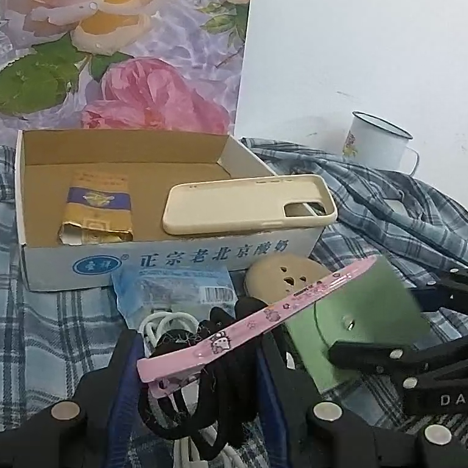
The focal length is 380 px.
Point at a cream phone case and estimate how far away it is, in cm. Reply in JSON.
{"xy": [272, 202], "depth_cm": 32.7}
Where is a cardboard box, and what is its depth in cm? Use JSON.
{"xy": [157, 160], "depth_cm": 40.5}
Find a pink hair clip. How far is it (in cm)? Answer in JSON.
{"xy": [170, 372], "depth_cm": 10.4}
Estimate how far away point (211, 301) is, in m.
0.224
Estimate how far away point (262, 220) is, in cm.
29.2
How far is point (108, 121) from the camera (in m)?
0.397
